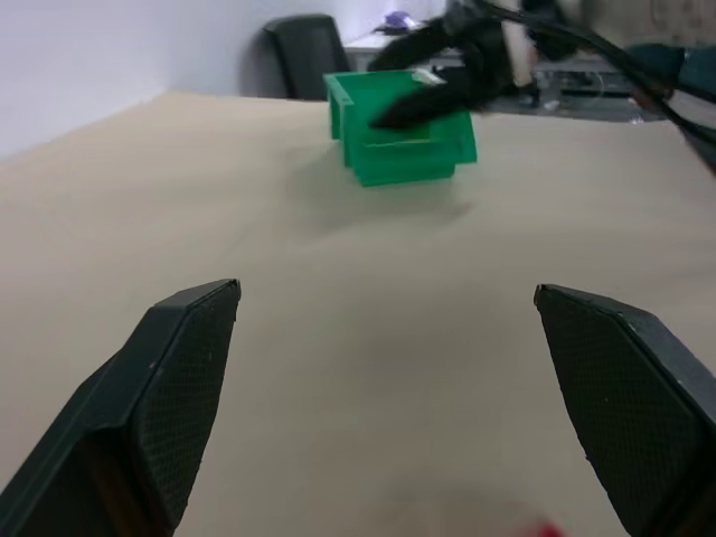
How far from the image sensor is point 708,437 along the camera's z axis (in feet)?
0.184

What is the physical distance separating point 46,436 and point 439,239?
296mm

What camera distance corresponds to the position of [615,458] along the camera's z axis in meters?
0.072

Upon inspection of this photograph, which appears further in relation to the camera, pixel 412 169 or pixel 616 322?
pixel 412 169

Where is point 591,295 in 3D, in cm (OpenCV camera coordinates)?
(4.8, 0.5, 8.9)

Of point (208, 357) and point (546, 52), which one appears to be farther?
point (546, 52)

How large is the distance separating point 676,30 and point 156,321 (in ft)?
1.055

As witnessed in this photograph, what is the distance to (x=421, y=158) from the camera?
0.407 metres

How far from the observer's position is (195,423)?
0.074 m

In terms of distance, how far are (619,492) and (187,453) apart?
7.1 cm

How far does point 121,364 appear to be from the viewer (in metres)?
0.064

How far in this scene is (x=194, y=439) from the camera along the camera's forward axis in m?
0.073

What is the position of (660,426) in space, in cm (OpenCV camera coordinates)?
(4.4, 2.3, 6.3)

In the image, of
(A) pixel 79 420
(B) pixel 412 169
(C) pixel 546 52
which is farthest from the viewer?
(B) pixel 412 169

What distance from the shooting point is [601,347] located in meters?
0.077

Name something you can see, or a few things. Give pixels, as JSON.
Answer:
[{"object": "black chair", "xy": [308, 50]}]

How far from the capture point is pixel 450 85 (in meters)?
0.313

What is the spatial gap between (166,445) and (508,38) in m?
0.302
